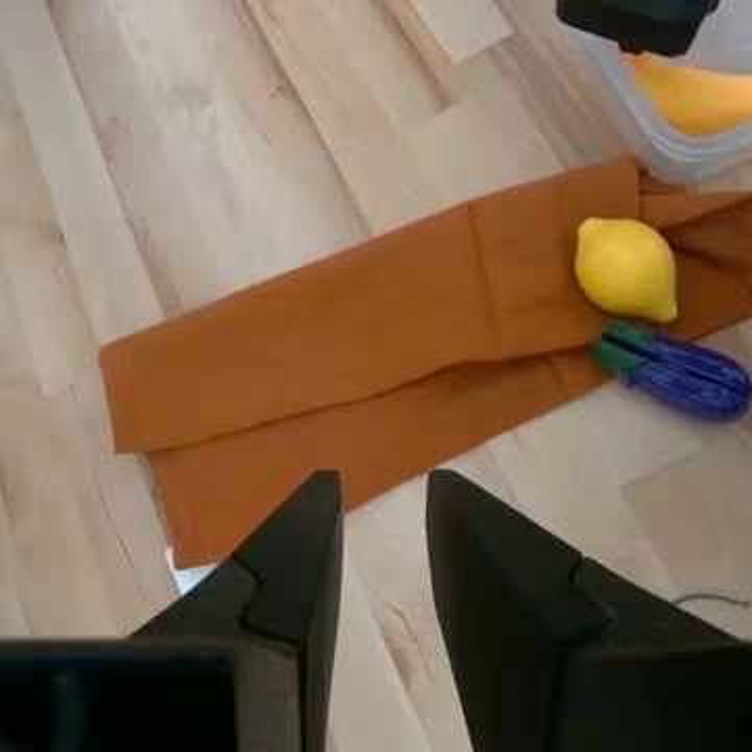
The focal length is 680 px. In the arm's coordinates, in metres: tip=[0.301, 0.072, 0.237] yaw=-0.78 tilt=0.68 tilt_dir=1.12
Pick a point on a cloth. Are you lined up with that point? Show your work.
Cloth: at (356, 368)
Spot straight below the gripper: (478, 553)
Gap right in the image ≈ -0.060 m
Gap up in the image ≈ 0.101 m
Image right, in the arm's axes = (cos(yaw), sin(yaw)) = (cos(-0.78), sin(-0.78)) = (0.711, -0.703)
Image up, in the arm's axes = (-sin(yaw), cos(yaw)) = (0.703, 0.711)
Move = gap right · image right + gap up · image up = -0.060 · (0.711, -0.703) + 0.101 · (0.703, 0.711) = (0.028, 0.114) m
Target = tip + move = (0.301, 0.072) + (0.028, 0.114) = (0.329, 0.186) m
Length of the move = √(0.028² + 0.114²) = 0.117 m
Lined up (within 0.02 m)? 0.117 ≥ 0.02, so no
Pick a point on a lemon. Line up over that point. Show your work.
Lemon: at (623, 253)
Spot straight below the gripper: (478, 553)
Gap right in the image ≈ 0.080 m
Gap up in the image ≈ 0.140 m
Image right, in the arm's axes = (cos(yaw), sin(yaw)) = (cos(-0.78), sin(-0.78)) = (0.711, -0.703)
Image up, in the arm's axes = (-sin(yaw), cos(yaw)) = (0.703, 0.711)
Move = gap right · image right + gap up · image up = 0.080 · (0.711, -0.703) + 0.140 · (0.703, 0.711) = (0.155, 0.043) m
Target = tip + move = (0.301, 0.072) + (0.155, 0.043) = (0.456, 0.115) m
Length of the move = √(0.155² + 0.043²) = 0.161 m
Lined up before the move (within 0.02 m)? 0.161 ≥ 0.02, so no
